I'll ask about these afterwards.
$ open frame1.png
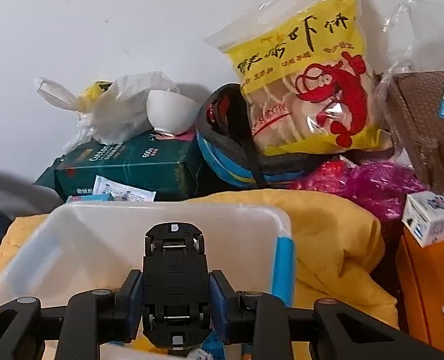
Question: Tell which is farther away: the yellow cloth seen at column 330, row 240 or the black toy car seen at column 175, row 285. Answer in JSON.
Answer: {"estimate": "yellow cloth"}

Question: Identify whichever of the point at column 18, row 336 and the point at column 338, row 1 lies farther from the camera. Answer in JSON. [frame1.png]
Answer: {"estimate": "point at column 338, row 1"}

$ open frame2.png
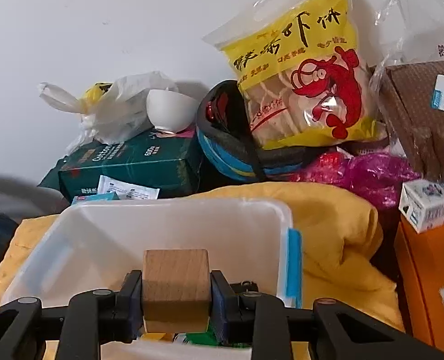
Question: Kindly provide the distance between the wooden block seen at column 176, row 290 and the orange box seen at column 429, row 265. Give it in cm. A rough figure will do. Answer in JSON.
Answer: {"estimate_cm": 32}

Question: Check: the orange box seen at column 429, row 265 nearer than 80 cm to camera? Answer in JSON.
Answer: {"estimate": true}

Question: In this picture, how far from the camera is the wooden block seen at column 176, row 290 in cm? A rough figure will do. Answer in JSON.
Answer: {"estimate_cm": 12}

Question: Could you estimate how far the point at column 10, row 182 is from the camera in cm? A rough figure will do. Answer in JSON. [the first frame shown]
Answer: {"estimate_cm": 91}

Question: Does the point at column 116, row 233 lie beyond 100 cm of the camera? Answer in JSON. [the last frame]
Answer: {"estimate": false}

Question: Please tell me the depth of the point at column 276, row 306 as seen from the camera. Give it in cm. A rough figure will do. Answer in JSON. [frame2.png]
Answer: {"estimate_cm": 9}

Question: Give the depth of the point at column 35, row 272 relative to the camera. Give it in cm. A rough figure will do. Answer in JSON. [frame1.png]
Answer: {"estimate_cm": 33}

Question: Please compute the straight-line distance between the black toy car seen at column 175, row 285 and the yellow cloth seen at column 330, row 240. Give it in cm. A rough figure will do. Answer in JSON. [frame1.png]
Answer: {"estimate_cm": 29}

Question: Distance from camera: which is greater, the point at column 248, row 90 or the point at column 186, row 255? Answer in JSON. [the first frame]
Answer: {"estimate": "point at column 248, row 90"}

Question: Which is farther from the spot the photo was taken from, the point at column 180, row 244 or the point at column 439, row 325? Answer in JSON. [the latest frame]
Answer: {"estimate": "point at column 180, row 244"}

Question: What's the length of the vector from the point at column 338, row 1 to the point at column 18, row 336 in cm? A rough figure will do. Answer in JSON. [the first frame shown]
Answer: {"estimate_cm": 57}

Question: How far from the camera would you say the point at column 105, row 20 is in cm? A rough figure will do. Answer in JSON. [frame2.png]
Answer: {"estimate_cm": 62}

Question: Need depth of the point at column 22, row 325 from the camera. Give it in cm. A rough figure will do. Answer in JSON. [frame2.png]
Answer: {"estimate_cm": 7}

